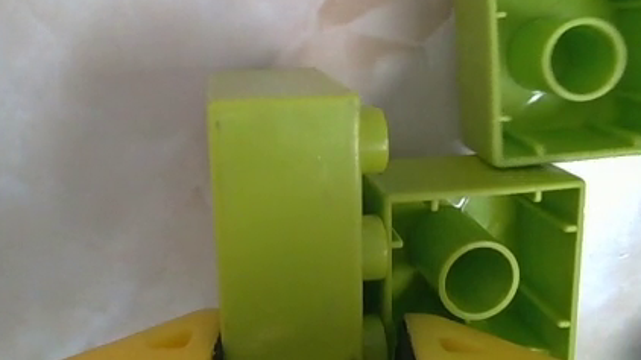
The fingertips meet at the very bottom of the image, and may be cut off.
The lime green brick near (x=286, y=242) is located 2.7 centimetres from the end effector's fingertips.
